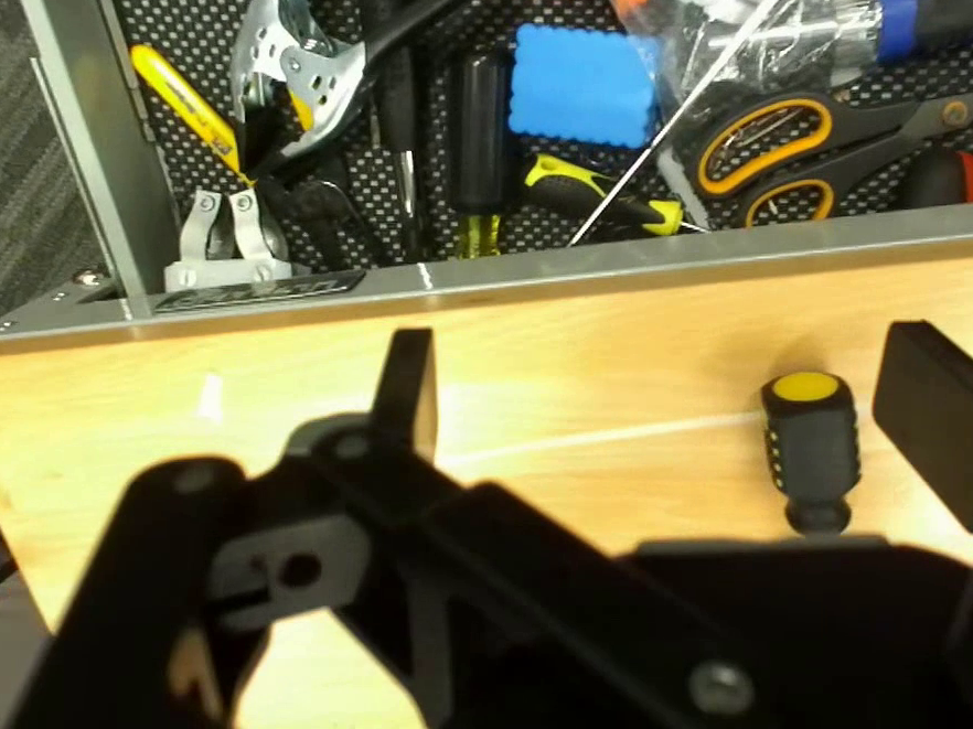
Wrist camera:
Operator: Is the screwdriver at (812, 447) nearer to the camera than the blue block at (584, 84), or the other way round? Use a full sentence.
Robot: For the blue block at (584, 84) versus the screwdriver at (812, 447), closer to the camera is the screwdriver.
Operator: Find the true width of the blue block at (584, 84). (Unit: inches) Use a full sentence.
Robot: The blue block at (584, 84) is approximately 2.5 in in width.
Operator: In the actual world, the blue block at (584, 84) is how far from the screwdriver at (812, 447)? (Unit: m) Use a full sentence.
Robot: The actual distance between the blue block at (584, 84) and the screwdriver at (812, 447) is close to 0.190 m.
